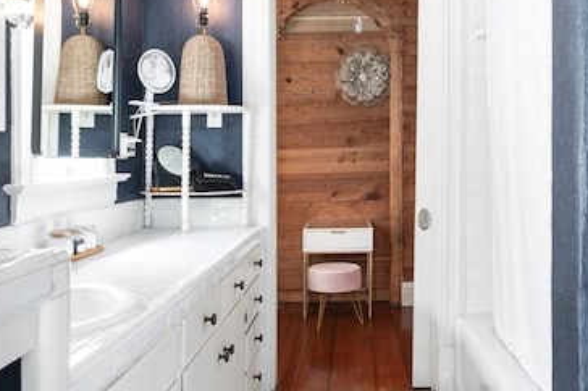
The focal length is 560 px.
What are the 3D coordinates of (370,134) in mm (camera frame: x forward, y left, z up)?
(4615, -646, 507)

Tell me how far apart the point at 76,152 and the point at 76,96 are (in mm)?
207

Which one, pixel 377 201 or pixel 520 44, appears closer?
pixel 520 44

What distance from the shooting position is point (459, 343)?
2.67 m

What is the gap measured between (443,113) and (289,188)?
212cm

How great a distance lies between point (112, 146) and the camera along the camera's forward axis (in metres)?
2.40

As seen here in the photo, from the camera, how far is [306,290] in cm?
434

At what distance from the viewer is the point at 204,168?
292 centimetres

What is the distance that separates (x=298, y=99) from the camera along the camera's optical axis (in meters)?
4.67

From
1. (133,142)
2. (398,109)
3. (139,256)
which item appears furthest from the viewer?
(398,109)

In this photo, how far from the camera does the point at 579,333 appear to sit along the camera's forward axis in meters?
0.89

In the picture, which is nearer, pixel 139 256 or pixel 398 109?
pixel 139 256

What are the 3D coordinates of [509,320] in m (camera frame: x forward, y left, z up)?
(2.09, -0.82, -0.47)

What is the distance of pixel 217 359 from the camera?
1.93 m

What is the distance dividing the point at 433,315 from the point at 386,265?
1796 millimetres

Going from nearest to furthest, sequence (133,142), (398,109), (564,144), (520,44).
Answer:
(564,144), (520,44), (133,142), (398,109)

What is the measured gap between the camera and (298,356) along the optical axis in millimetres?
3546

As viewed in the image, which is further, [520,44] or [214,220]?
[214,220]

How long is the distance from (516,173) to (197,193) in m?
1.52

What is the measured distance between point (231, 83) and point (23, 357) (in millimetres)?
2315

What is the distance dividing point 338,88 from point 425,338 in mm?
2374

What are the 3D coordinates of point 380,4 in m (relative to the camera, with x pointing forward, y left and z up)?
(4.31, -0.69, 1.51)

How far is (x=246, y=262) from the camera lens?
2.44 meters
